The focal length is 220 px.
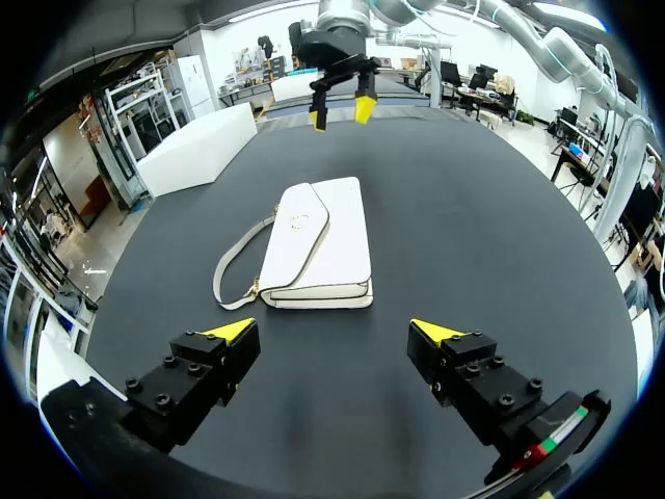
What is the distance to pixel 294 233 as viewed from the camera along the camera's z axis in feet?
0.936

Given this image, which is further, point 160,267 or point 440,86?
point 440,86

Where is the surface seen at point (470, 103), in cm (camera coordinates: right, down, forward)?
(147.5, -154.1, 162.4)

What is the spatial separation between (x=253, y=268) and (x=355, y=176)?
0.961ft

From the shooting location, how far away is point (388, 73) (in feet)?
11.224

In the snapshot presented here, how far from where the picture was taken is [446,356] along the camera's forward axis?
69 mm

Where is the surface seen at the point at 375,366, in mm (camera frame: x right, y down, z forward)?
(48, 132, 217)

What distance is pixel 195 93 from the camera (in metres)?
2.867

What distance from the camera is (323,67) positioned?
0.273 metres

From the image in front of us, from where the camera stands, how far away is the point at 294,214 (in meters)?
0.311

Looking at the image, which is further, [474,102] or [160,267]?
[474,102]

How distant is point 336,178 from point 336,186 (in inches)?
5.17

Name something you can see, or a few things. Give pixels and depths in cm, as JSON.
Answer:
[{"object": "handbag", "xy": [317, 244], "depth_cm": 27.1}, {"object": "strap", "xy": [234, 272], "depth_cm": 32.7}]

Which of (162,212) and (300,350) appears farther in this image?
(162,212)

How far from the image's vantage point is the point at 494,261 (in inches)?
11.04

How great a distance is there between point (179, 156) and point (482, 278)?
2.438 ft

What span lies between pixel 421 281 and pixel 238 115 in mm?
762

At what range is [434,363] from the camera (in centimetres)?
7.5
